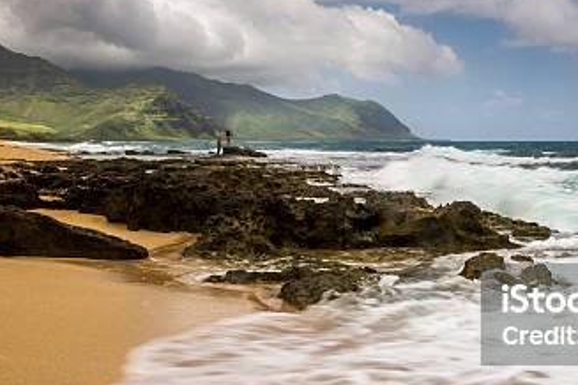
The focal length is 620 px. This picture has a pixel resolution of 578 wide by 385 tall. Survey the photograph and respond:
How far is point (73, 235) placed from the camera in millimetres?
8334

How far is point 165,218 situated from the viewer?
1145 centimetres

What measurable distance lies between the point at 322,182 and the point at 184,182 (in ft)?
31.3

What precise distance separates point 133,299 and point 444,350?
9.93 feet

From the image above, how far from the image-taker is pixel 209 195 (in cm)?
1163

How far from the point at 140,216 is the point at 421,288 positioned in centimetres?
635

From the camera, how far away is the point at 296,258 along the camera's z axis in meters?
8.93

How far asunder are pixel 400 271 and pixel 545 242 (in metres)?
3.93

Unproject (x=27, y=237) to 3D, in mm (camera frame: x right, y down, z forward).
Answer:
(-3123, 553, 8117)

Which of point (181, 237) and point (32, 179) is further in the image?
point (32, 179)

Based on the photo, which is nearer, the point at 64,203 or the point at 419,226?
the point at 419,226

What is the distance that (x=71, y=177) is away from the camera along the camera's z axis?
18.9 m

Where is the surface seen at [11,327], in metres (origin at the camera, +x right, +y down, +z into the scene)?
(-1.98, 0.98, 4.86)

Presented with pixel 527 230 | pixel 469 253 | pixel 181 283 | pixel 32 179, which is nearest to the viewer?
pixel 181 283

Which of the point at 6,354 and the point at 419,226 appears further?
the point at 419,226

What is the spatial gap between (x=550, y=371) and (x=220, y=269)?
4854 millimetres

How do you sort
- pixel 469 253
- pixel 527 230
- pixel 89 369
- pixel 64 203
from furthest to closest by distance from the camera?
pixel 64 203, pixel 527 230, pixel 469 253, pixel 89 369

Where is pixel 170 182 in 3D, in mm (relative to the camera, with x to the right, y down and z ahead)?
(-2421, -197, 13556)

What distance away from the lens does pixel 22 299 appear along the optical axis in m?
5.75

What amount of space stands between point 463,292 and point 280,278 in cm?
214

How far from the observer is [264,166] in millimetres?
32825

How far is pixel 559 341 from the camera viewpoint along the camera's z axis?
16.2ft

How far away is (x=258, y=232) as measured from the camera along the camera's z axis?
391 inches
